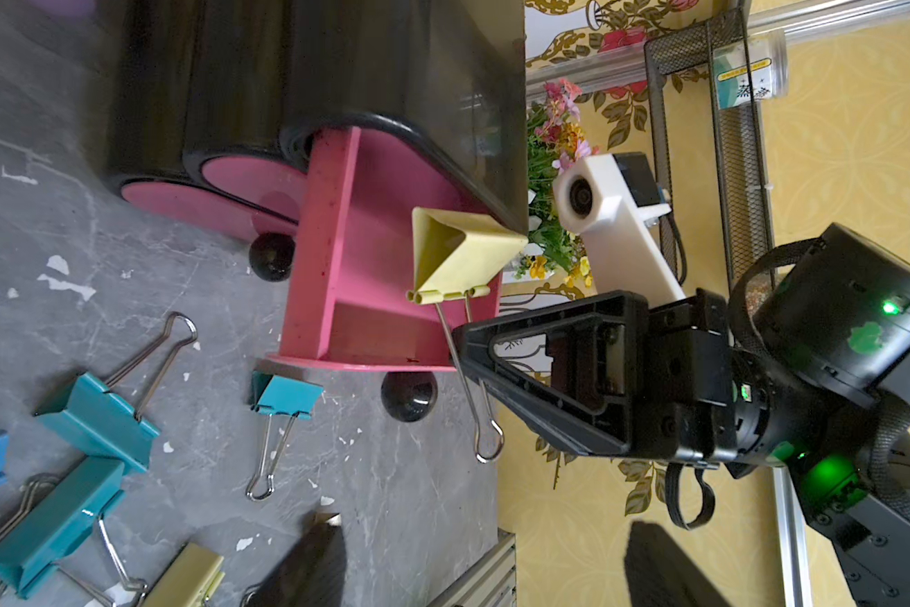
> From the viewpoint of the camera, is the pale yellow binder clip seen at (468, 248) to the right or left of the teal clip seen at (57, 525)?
Right.
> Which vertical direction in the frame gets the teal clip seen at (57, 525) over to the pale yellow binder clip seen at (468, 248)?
Up.
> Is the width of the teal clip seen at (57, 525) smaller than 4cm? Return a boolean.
True
